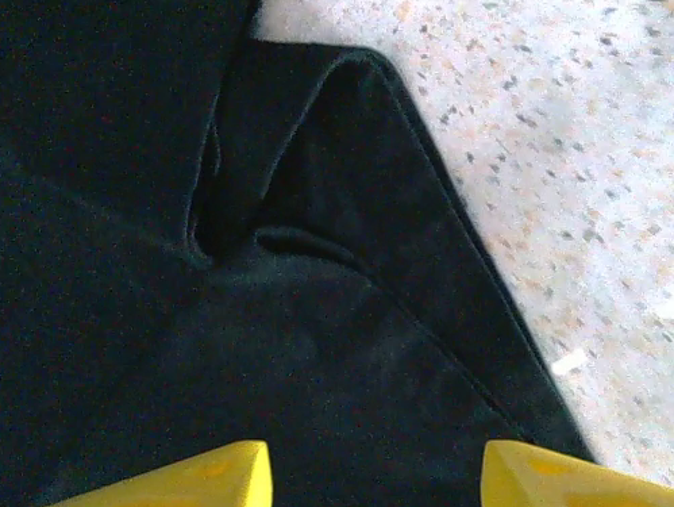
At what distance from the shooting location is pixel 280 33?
152 millimetres

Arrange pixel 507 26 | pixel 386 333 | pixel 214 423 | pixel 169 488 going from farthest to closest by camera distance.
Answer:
pixel 214 423
pixel 386 333
pixel 507 26
pixel 169 488

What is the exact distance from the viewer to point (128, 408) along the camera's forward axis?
20.2 centimetres

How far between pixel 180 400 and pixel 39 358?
0.201 ft

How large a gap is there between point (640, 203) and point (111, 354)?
18.2 cm

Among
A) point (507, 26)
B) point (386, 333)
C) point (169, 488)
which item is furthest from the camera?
point (386, 333)

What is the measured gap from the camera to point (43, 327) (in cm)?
20.4

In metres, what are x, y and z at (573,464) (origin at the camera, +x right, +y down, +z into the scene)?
(0.035, 0.031, 0.076)

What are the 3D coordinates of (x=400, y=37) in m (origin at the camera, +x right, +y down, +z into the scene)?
(0.017, -0.058, 0.143)

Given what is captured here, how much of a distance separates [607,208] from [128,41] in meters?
0.146

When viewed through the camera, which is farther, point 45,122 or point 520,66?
point 45,122

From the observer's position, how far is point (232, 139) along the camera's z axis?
0.159m

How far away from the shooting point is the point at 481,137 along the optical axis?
14.3cm

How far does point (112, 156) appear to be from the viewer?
174 mm

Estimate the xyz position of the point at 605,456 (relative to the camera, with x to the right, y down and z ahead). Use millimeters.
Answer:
(84, 63, 157)

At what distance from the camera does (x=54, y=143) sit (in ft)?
0.588

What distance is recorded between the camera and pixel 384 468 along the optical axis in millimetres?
177

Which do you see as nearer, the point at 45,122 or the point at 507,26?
the point at 507,26

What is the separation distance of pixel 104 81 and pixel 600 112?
14.4cm

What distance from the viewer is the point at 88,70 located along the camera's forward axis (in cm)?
16.8

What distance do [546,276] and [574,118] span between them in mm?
44

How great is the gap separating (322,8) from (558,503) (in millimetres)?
132
